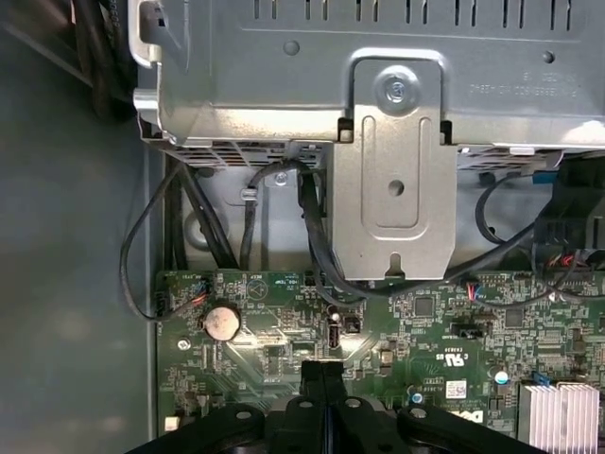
<question>How far away does pixel column 381, row 188 sit from the point where this was shot in mm? Just the number.</question>
<answer>143</answer>
<question>Give the depth of pixel column 524, row 411 relative to the camera. Give it in mm. Just the number.</question>
<answer>231</answer>
<question>Is the distance from the camera to pixel column 93, row 201 smaller than the distance from the camera to pixel column 547, row 398? (Y/N)</question>
<answer>Y</answer>
<question>Find which of pixel column 535, row 152 and pixel column 187, row 75 lies farther from the camera.</question>
<answer>pixel column 535, row 152</answer>
